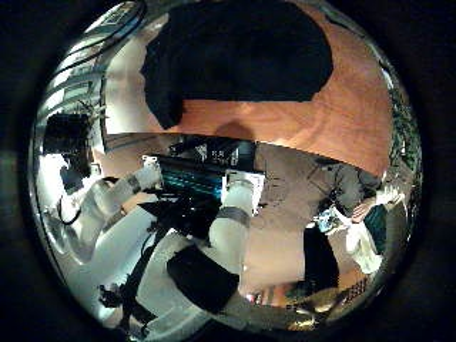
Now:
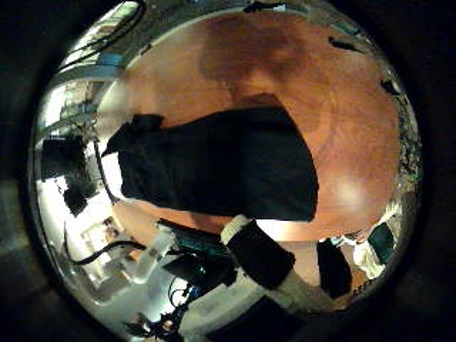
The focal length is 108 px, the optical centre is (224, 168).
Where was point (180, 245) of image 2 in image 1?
[163, 183]
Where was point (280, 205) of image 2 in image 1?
[272, 82]
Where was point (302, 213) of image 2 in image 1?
[295, 89]
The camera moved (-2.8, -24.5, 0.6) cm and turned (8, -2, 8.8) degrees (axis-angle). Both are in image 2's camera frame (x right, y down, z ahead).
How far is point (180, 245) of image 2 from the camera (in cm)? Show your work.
Match in image 1: (163, 183)
Lens distortion: too large to triangulate
Estimated depth ≈ 50.5 cm
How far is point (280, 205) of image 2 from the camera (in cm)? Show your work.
Match in image 1: (272, 82)
Lens distortion: too large to triangulate
Estimated depth ≈ 19.2 cm
